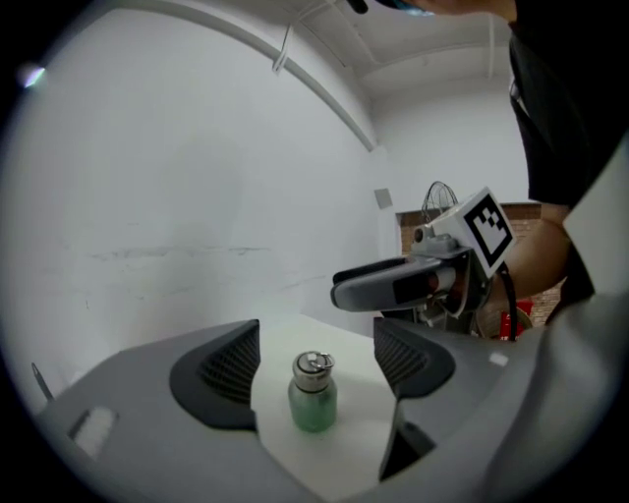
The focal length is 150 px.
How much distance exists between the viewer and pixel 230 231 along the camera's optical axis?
41.1 cm

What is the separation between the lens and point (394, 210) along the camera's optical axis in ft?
4.481

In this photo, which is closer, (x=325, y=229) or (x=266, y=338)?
(x=266, y=338)

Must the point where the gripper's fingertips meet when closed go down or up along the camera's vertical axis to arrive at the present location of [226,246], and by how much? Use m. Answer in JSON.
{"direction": "up", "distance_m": 0.066}

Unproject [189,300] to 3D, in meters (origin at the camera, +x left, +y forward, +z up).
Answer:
(0.336, 0.316, -0.133)

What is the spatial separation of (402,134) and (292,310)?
6.732 feet

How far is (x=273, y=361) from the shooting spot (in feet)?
1.072

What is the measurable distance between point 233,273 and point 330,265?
503 mm

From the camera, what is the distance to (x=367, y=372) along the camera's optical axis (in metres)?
0.274

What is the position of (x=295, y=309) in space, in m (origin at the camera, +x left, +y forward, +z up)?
(0.082, 0.598, -0.252)

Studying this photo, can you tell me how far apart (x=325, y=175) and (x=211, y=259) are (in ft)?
2.298

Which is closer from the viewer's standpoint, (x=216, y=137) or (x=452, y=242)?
(x=452, y=242)

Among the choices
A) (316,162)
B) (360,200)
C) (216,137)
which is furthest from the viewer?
(360,200)

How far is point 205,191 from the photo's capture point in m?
0.350

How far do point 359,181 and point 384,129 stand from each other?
3.566 feet

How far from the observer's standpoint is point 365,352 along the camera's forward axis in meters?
0.350

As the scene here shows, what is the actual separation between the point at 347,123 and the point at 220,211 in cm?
129.7

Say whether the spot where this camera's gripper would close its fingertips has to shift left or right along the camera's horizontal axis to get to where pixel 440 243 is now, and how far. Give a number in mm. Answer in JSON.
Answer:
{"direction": "right", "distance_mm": 107}

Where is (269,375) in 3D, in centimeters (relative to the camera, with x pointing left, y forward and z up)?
(10.4, 27.4, -29.0)

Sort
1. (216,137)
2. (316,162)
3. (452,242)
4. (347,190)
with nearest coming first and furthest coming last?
(452,242) < (216,137) < (316,162) < (347,190)

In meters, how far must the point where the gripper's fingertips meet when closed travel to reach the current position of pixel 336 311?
0.797

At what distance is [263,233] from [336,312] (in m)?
0.625

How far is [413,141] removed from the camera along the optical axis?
122.1 centimetres

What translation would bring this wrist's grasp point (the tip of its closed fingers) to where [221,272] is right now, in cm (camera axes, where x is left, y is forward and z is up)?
(28.0, 28.0, -1.2)

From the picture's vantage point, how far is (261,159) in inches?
18.97

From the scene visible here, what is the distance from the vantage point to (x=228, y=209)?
405 mm

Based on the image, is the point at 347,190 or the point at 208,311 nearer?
the point at 208,311
